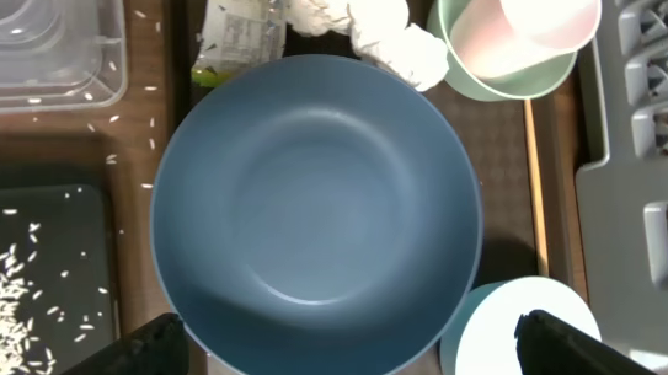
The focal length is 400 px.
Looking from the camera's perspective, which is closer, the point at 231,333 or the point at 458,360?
the point at 231,333

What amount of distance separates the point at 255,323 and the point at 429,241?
136 mm

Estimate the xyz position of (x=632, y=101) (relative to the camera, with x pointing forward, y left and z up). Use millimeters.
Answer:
(293, -228, 66)

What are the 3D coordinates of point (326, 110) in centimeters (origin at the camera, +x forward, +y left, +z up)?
(29.5, 0.5, 5.7)

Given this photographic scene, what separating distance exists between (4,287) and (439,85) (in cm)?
32.6

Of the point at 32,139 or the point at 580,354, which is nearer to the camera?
the point at 580,354

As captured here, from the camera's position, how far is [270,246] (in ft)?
0.927

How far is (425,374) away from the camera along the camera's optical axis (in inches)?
11.69

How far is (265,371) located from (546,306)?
0.204 meters

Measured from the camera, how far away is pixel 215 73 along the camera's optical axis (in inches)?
10.66

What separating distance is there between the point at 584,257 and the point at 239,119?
30.9 cm

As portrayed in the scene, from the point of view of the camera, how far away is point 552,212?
0.332m

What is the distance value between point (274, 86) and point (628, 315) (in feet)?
1.051

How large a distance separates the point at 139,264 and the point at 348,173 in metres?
0.154

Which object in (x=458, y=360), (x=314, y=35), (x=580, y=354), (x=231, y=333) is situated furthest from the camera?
(x=314, y=35)

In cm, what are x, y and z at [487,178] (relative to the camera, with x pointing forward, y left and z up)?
(32.4, -12.7, 0.7)

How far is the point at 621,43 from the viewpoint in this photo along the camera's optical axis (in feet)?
0.977

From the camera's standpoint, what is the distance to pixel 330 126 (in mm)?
299

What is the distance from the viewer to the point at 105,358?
0.233 feet

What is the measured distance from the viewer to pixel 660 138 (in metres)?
0.282

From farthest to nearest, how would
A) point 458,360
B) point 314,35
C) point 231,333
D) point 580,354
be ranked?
1. point 314,35
2. point 458,360
3. point 231,333
4. point 580,354

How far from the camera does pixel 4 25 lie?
0.609 ft

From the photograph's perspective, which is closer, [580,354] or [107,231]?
[580,354]
